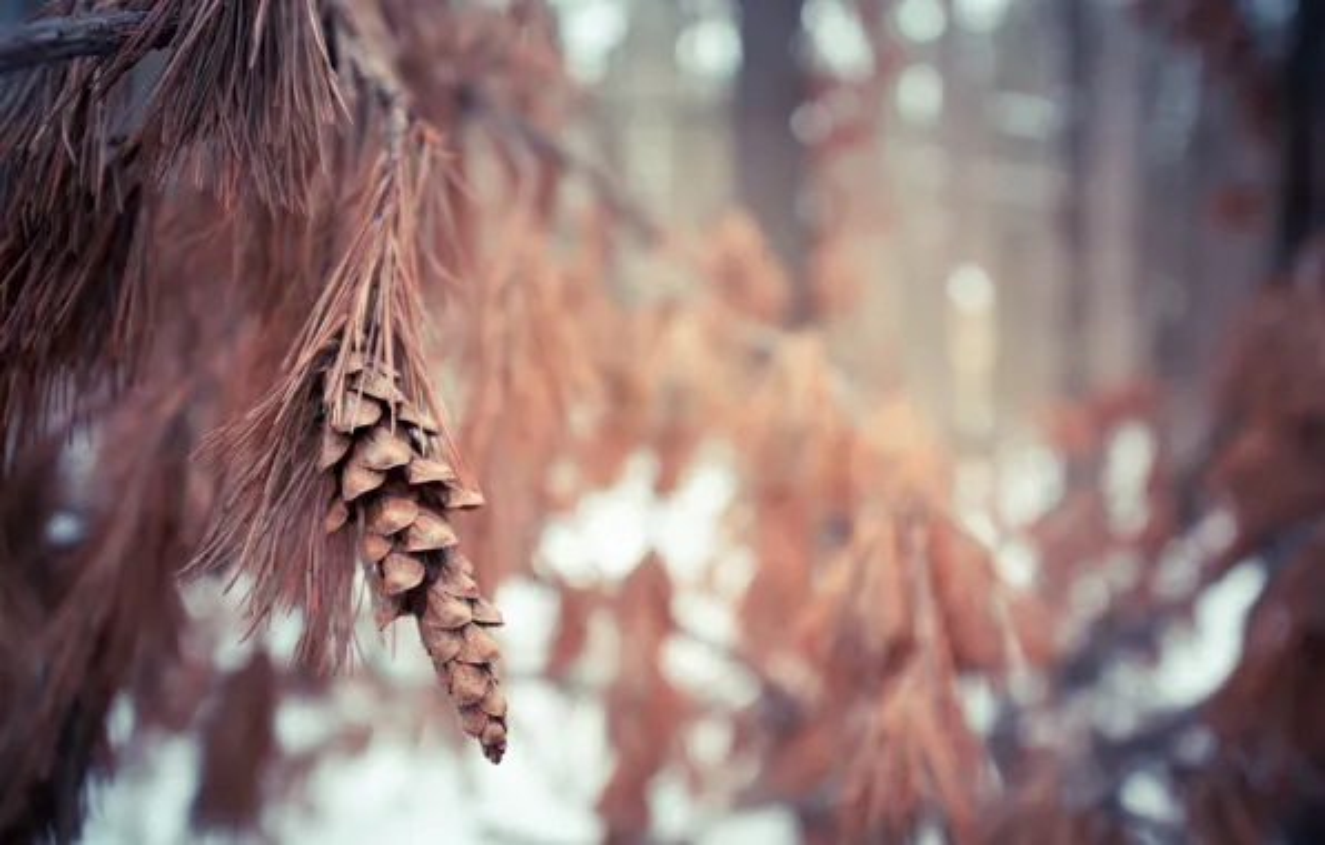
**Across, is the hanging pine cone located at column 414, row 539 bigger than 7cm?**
No.

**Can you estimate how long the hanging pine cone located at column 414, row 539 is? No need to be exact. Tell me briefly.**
around 12cm

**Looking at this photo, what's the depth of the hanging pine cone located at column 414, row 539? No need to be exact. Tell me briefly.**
51cm or so.

